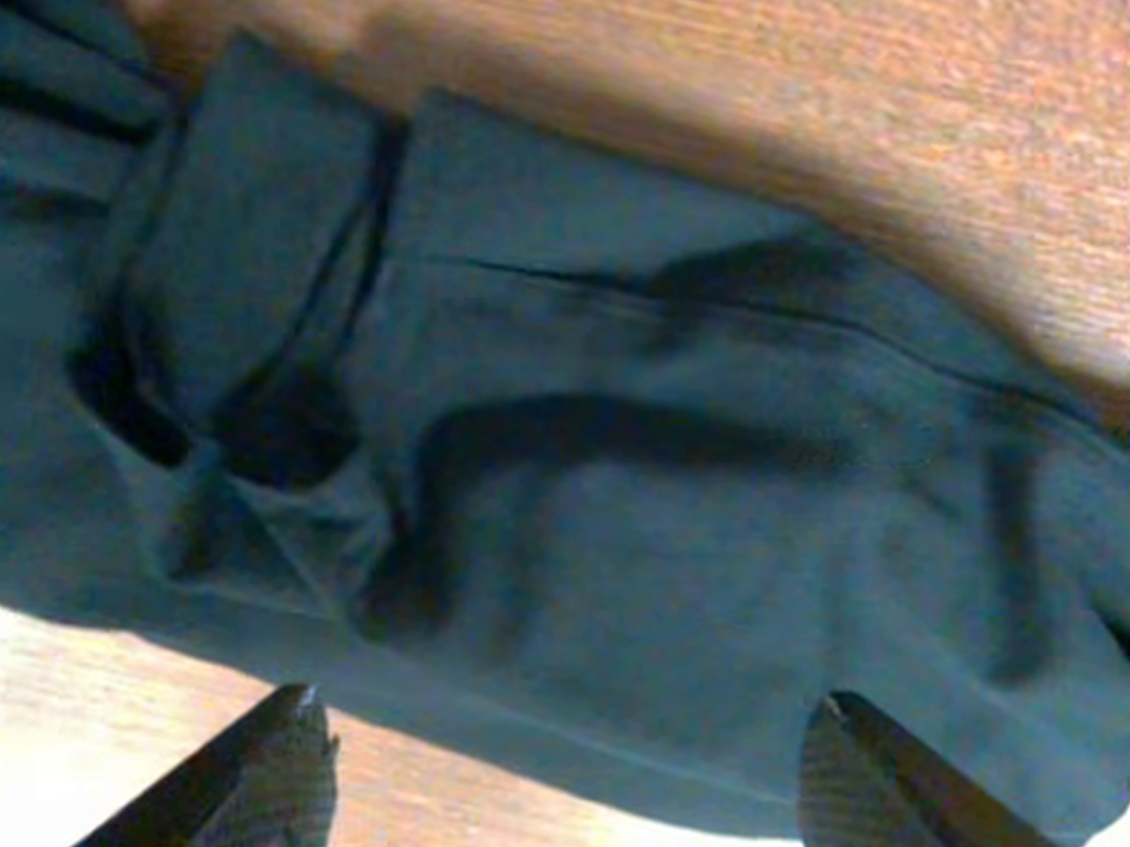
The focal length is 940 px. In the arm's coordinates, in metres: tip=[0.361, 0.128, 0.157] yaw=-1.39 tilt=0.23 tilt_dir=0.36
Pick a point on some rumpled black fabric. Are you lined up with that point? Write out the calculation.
Rumpled black fabric: pixel (518, 426)
Spot straight below the gripper: (589, 425)
Error right in the image ≈ -0.017 m
Error up in the image ≈ -0.001 m
Image right, in the arm's axes = (cos(yaw), sin(yaw)) = (cos(-1.39), sin(-1.39)) = (0.180, -0.984)
Image up, in the arm's axes = (-sin(yaw), cos(yaw)) = (0.984, 0.180)
Move = error right × image right + error up × image up = -0.017 × (0.180, -0.984) + (-0.001) × (0.984, 0.180) = (-0.004, 0.017) m
New position = tip + move = (0.361, 0.128) + (-0.004, 0.017) = (0.357, 0.145) m
Length of the move = √((-0.004)² + 0.017²) = 0.017 m
Lined up (within 0.02 m)? 0.017 < 0.02, so yes
